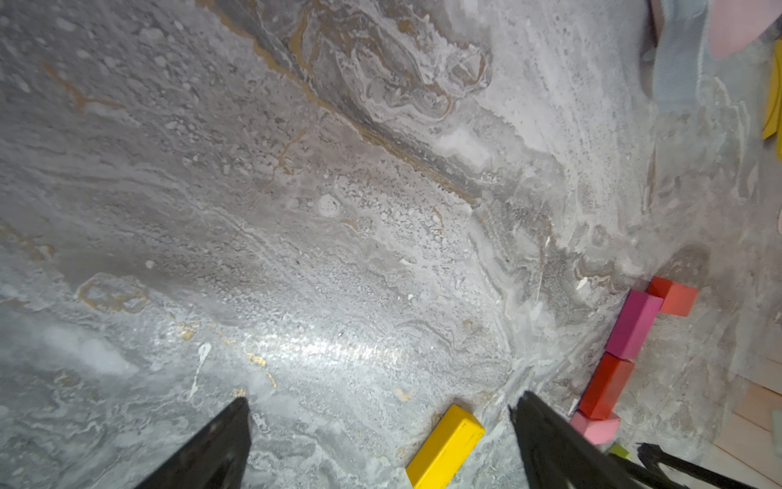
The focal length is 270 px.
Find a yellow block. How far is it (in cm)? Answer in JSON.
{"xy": [457, 433], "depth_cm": 19.2}
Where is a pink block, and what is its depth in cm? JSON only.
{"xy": [642, 304], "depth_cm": 24.6}
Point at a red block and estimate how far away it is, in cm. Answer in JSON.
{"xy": [615, 369], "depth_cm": 25.7}
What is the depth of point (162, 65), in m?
0.097
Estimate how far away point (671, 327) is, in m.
0.311
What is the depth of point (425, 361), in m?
0.181
